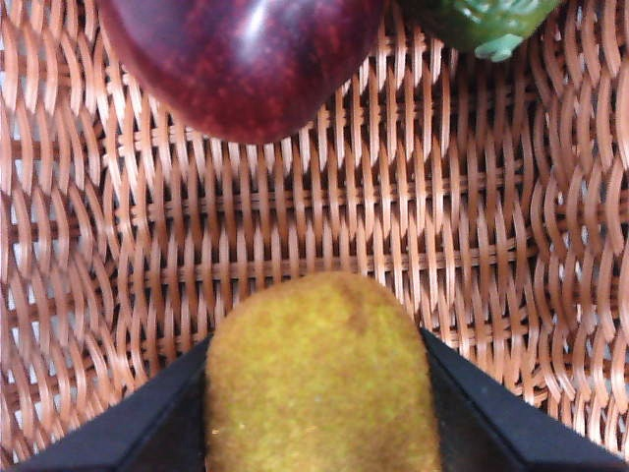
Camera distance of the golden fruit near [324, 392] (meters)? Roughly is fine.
0.09 m

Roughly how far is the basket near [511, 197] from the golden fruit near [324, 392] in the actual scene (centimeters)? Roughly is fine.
8 cm

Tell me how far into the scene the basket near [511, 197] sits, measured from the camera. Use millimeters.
132 mm

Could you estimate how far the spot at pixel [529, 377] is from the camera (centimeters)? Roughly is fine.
14 cm

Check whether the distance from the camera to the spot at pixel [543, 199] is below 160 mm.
Yes

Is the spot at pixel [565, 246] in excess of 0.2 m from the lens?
No

